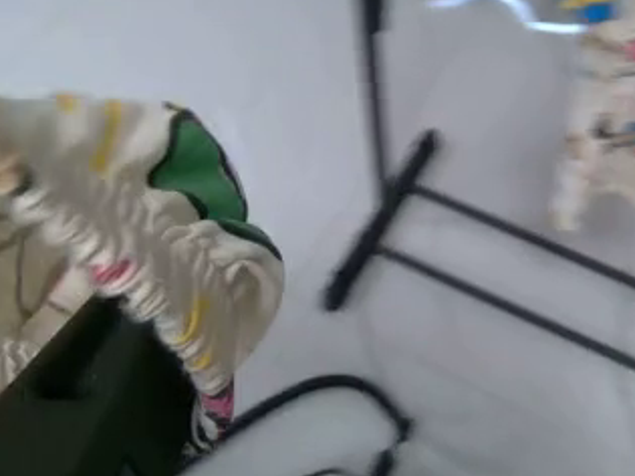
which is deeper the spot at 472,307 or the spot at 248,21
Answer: spot at 248,21
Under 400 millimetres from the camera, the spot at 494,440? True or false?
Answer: False.
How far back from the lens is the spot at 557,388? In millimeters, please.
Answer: 1012
